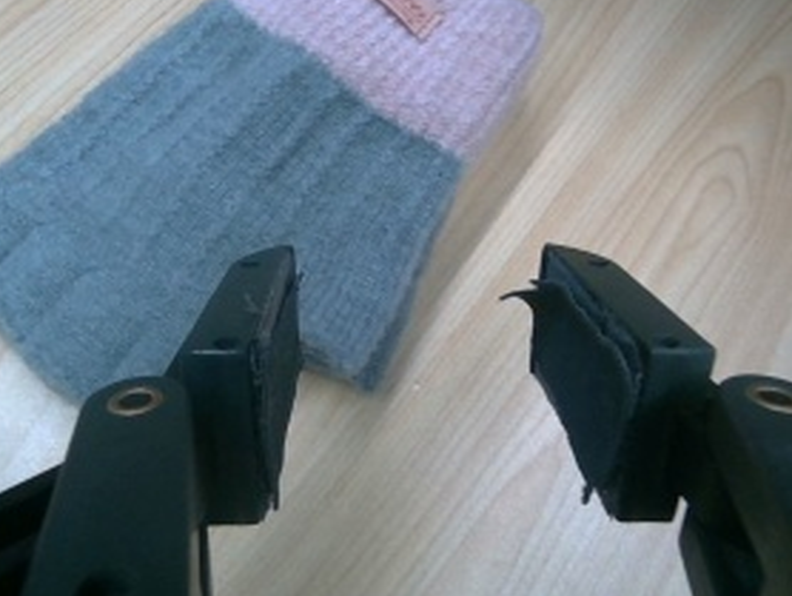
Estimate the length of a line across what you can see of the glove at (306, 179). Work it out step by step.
Real size ≈ 16.2 cm
Endpoints: (44, 378), (533, 8)
Size in the image = √((533 - 44)² + (378 - 8)²) = 613 px
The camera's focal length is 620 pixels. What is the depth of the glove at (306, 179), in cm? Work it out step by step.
Distance from the camera = focal length × real size / size in the image = 620 × 16.2 / 613 = 16.4 cm
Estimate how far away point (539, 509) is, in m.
0.155
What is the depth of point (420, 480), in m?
0.155
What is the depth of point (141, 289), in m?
0.160
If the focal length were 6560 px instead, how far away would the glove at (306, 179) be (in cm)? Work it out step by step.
Distance from the camera = focal length × real size / size in the image = 6560 × 16.2 / 613 = 173.4 cm
